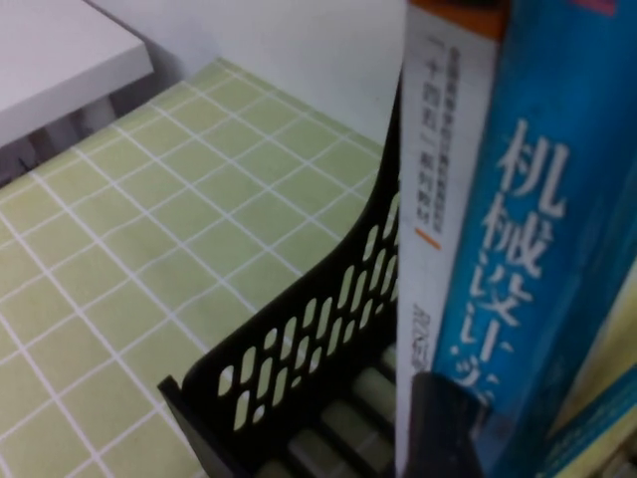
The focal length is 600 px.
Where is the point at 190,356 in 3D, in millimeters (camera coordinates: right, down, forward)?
(-73, 68, 369)

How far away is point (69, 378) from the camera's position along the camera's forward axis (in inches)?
14.43

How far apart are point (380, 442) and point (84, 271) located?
0.782ft

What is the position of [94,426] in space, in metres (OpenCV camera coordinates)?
(-0.123, 0.103, 0.344)

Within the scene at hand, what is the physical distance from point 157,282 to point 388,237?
0.180m

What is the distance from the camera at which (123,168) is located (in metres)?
0.496

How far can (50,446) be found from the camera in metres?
0.339

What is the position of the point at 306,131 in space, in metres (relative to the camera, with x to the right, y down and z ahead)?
(-0.004, -0.095, 0.502)

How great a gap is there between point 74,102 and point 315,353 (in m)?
0.445

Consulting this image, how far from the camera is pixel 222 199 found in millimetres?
461

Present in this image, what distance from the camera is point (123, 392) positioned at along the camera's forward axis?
1.169 feet

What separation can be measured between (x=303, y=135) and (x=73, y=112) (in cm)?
30.5

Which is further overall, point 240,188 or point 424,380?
point 240,188

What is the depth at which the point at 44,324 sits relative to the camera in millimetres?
396

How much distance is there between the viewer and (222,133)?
51.5 cm

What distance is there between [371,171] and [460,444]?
0.389 m

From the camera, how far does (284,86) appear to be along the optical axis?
1.773 ft

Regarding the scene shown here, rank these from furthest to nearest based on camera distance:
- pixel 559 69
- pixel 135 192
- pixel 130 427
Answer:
pixel 135 192
pixel 130 427
pixel 559 69

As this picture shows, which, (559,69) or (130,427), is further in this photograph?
(130,427)

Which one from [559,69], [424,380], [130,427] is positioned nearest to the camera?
[559,69]

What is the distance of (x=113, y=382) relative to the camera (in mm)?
361

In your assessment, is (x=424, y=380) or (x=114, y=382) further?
(x=114, y=382)

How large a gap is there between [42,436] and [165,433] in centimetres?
7.2
